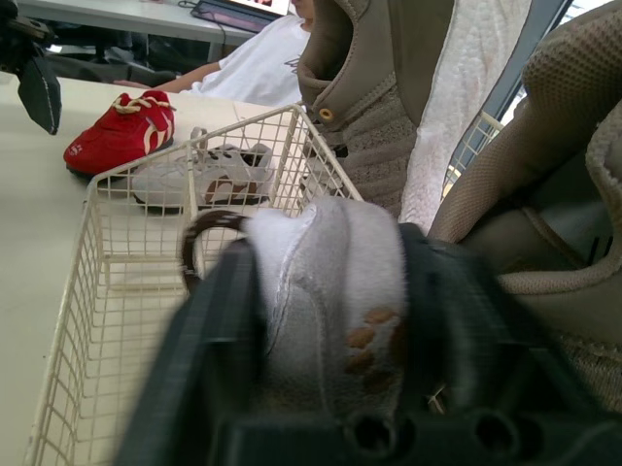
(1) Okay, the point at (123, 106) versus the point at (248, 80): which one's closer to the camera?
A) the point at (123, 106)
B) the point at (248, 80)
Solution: A
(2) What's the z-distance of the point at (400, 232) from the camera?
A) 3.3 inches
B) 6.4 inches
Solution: A
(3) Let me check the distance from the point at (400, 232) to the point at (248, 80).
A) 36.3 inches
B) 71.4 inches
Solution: A
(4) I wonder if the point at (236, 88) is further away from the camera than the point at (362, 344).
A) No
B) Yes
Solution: B
